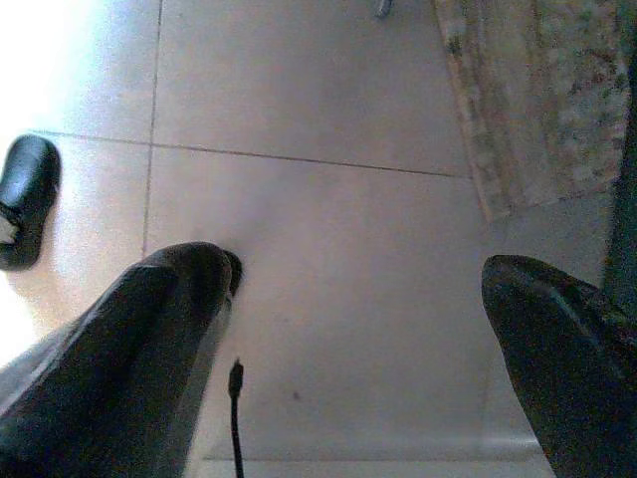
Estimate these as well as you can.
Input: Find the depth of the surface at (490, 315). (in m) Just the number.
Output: 0.100
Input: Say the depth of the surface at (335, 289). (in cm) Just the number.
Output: 65.4
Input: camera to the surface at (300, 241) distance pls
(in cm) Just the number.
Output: 63.8
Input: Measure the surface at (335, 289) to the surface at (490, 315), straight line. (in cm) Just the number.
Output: 55.8
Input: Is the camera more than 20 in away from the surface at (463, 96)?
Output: yep
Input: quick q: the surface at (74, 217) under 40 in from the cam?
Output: yep
